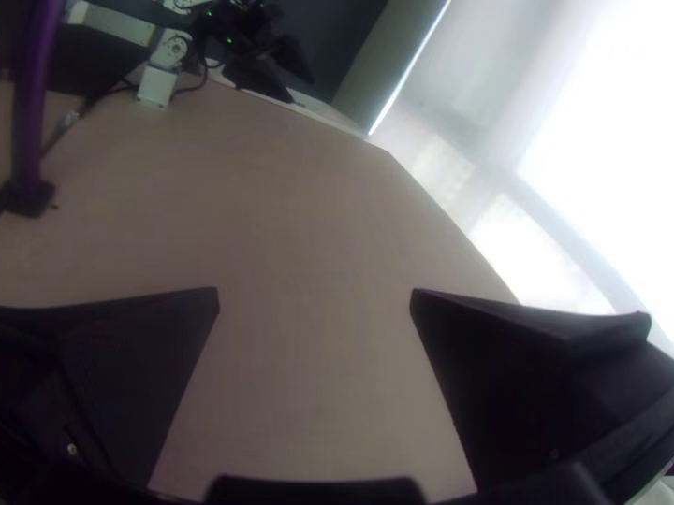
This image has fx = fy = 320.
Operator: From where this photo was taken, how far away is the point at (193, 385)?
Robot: 17 centimetres
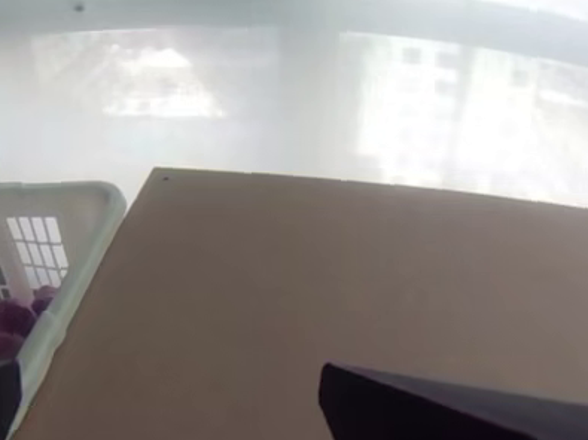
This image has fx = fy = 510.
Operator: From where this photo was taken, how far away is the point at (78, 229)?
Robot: 58 centimetres
